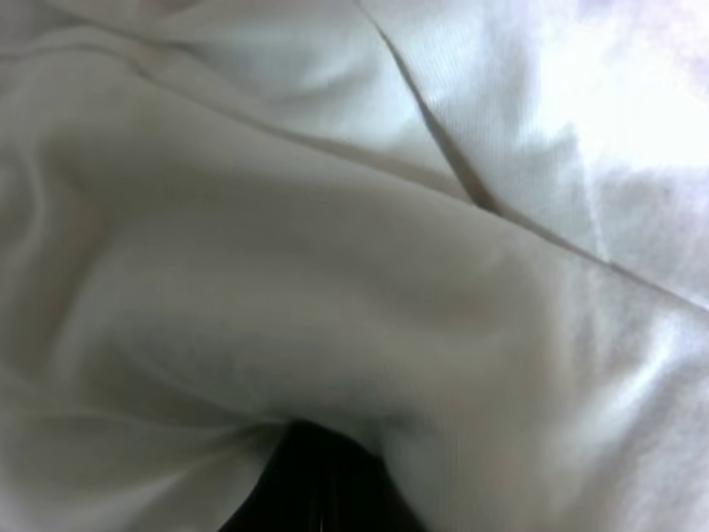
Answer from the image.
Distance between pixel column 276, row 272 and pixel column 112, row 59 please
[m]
0.050
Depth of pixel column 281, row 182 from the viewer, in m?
0.087
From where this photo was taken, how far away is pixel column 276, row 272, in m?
0.087
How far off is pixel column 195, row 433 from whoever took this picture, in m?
0.092
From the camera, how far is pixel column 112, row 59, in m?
0.086
